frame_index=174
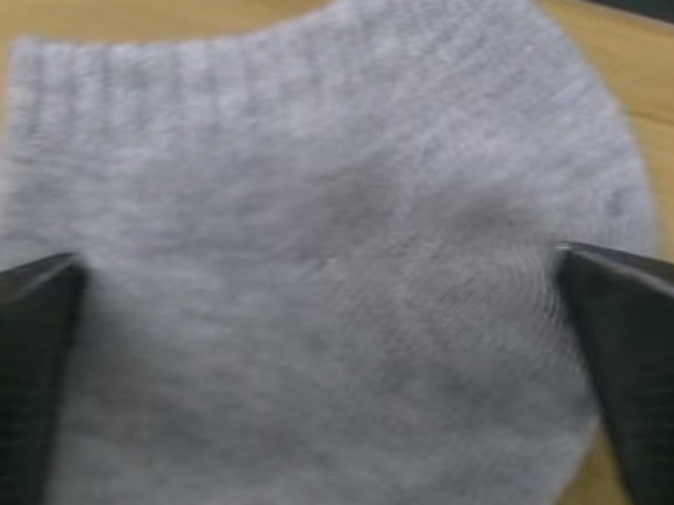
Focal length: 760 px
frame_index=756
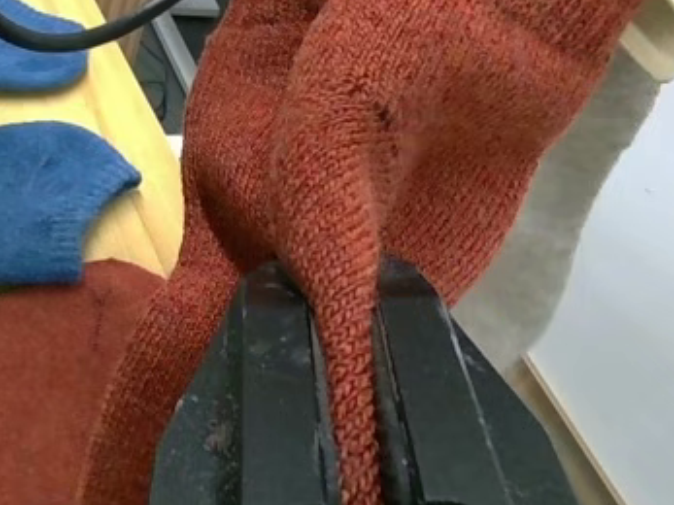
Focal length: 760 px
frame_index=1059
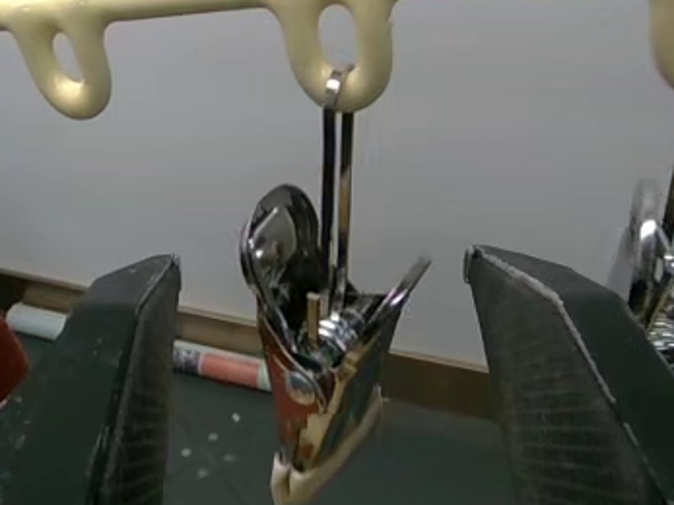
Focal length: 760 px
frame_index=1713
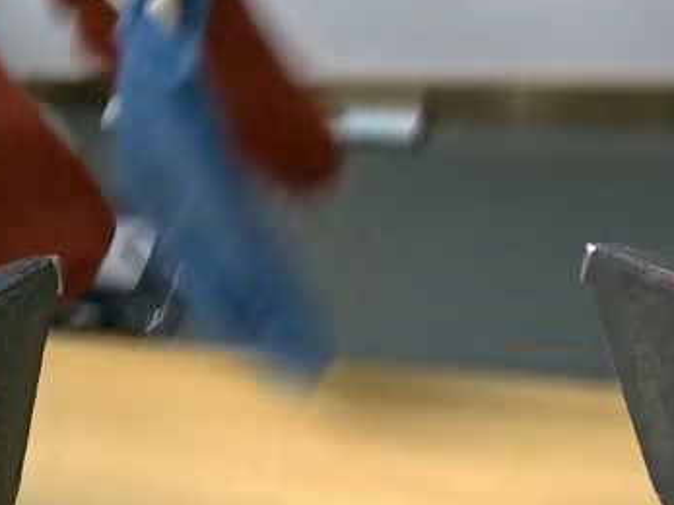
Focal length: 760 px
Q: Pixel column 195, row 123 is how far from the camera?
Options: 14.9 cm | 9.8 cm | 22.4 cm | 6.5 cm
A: 22.4 cm
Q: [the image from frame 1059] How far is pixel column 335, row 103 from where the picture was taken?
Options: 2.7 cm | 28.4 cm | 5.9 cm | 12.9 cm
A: 12.9 cm
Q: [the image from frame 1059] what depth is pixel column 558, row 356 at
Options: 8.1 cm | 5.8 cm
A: 8.1 cm
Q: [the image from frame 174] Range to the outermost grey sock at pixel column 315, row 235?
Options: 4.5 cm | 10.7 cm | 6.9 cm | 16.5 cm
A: 10.7 cm
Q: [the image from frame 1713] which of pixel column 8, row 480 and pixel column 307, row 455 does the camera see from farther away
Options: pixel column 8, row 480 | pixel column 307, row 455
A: pixel column 307, row 455
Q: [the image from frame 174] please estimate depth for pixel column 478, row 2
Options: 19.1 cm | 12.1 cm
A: 12.1 cm
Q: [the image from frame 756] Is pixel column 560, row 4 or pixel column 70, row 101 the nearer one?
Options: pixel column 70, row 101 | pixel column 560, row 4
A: pixel column 560, row 4
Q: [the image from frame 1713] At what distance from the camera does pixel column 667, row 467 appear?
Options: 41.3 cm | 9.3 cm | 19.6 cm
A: 9.3 cm
